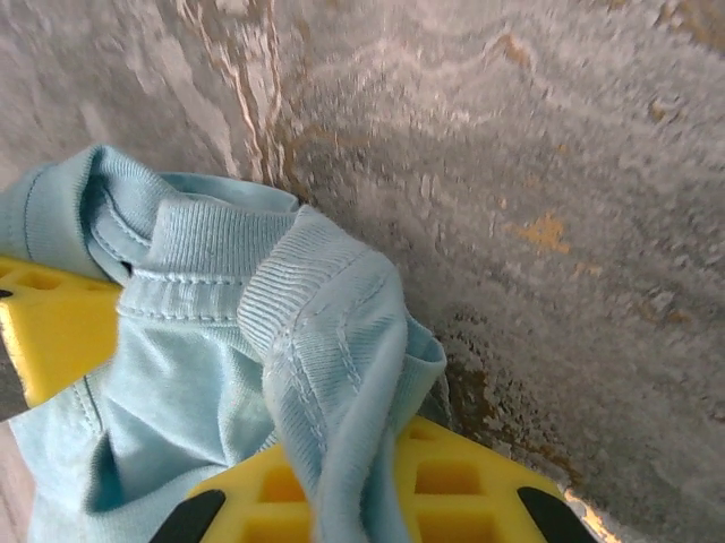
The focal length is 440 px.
Query: Find the real distance, not the image one, between the shirt at pixel <215, 362> and the spot at pixel <8, 412>. Use m. Return JSON.
Result: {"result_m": 0.067}
Query: Along the viewing direction, how far away is the shirt at pixel <215, 362>? Use m. Return JSON.
Result: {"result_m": 0.115}
Query: what depth is the spot at pixel <8, 412> at
Use m. Return JSON.
Result: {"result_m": 0.126}
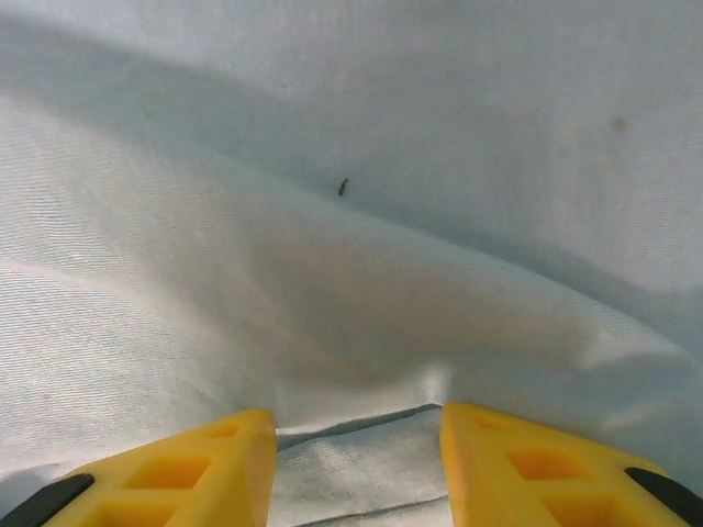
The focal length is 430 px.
Query: Find the real distance, not the image one, between the spot at pixel <378, 124> and the cloth at pixel <352, 450>. Use m. Return JSON.
Result: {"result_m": 0.078}
Query: Along the viewing direction, how far away is the cloth at pixel <352, 450>? Use m. Return JSON.
Result: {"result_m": 0.107}
Query: what depth is the spot at pixel <650, 394> at
Use m. Return JSON.
Result: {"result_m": 0.099}
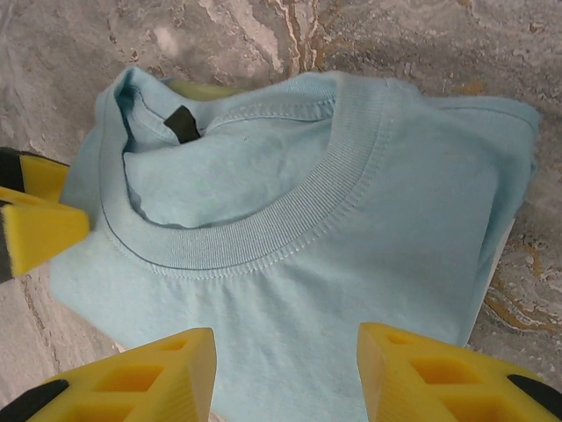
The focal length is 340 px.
Query: Find the real distance, not the image one, between the spot at pixel <507, 329> and the small dark tag at pixel <183, 124>. Use m. Return JSON.
Result: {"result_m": 0.163}
Query: Along the viewing direction, how far away is the small dark tag at pixel <183, 124>? Use m. Return JSON.
Result: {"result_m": 0.162}
Query: what depth is the spot at pixel <442, 241> at
Use m. Return JSON.
Result: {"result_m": 0.117}
